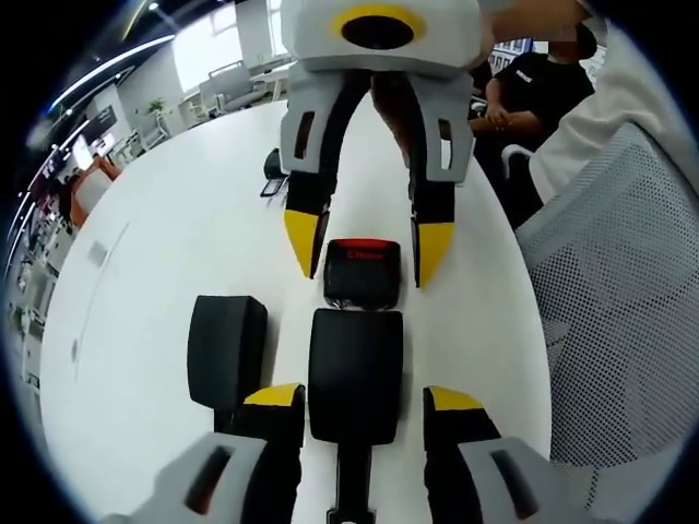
Question: Let me know the depth of pixel (271, 360).
Answer: 13.6 cm

Question: If you measured from the camera, would pixel (279, 415) or pixel (198, 300) be closer?
Answer: pixel (279, 415)

Question: Pixel (258, 372) is how far from the camera?
Answer: 12.7 cm

Question: How far is pixel (237, 356) from where the picture was taken?
Answer: 11.4 cm

Question: Tell me: pixel (206, 423) or pixel (224, 156), which is nearer the camera?
Answer: pixel (206, 423)

Question: Measure how far pixel (224, 156) and pixel (271, 360) are from each other.
Answer: 33.5 cm

Question: how far between pixel (198, 300) and pixel (258, 372)
Answer: 6.2 cm

